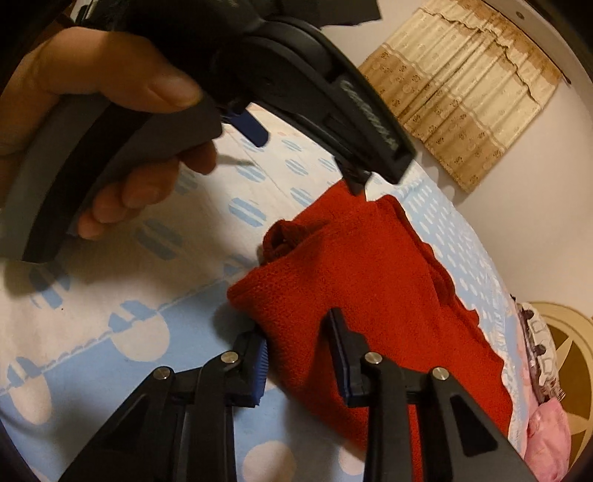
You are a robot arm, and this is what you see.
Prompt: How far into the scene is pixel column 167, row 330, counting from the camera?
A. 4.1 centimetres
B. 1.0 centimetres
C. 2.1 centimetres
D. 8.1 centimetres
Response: D.

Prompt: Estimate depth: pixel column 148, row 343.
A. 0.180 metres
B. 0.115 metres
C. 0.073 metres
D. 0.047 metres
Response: C.

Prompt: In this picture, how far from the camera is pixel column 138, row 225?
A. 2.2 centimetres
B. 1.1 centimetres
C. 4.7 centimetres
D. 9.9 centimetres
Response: D.

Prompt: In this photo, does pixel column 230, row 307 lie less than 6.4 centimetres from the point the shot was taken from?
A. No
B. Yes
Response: A.

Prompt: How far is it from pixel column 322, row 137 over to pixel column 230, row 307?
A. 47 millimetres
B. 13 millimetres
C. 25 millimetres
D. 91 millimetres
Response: D.

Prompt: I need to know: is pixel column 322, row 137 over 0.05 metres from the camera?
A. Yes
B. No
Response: A.

